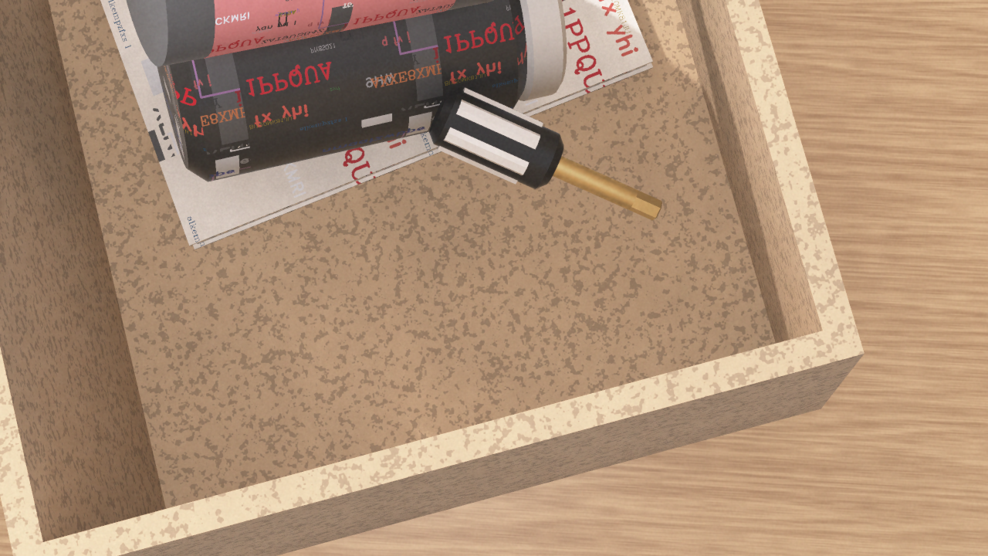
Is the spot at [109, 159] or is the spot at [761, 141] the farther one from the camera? The spot at [109, 159]
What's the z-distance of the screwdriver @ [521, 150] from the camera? 697 millimeters
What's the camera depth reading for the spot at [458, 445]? 597 millimeters
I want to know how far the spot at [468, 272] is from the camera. 775 millimeters
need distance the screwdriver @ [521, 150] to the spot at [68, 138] 191 millimeters
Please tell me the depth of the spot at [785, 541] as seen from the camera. 752 millimeters
